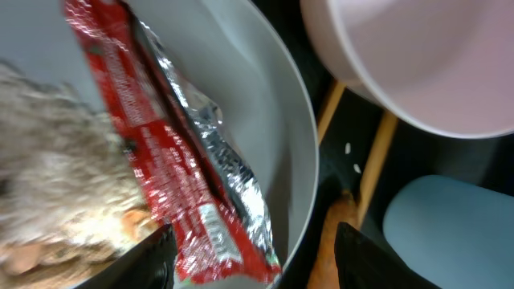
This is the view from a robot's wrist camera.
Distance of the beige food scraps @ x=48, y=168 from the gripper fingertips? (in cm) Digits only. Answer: 8.4
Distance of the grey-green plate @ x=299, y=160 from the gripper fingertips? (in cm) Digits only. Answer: 4.8
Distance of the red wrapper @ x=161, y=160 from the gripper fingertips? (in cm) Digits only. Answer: 4.7
